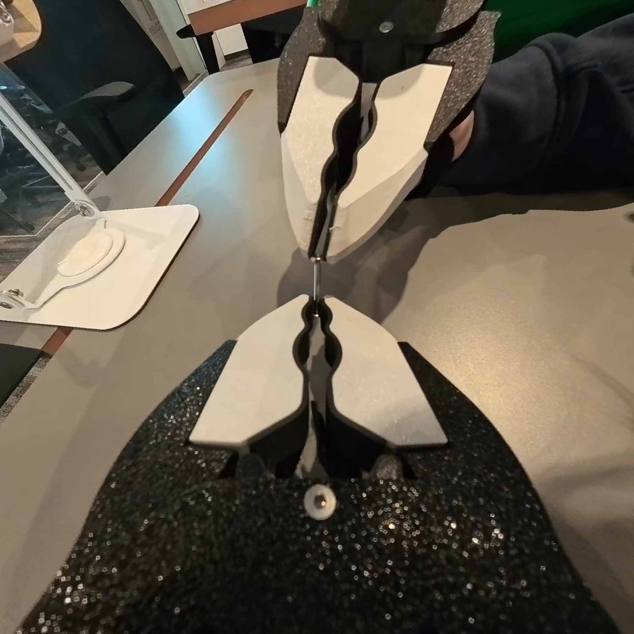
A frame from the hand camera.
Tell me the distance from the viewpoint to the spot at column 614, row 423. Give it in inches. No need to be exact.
5in or so.
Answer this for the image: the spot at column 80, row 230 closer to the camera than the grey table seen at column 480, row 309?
No.
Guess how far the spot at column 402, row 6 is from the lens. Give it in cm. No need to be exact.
Estimated at 12cm.
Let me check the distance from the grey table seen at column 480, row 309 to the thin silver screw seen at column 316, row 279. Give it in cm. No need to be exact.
Just about 11cm.
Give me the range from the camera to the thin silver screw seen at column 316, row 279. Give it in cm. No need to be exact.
It's 13cm away.
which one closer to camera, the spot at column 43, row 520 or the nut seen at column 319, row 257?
The nearer one is the nut seen at column 319, row 257.
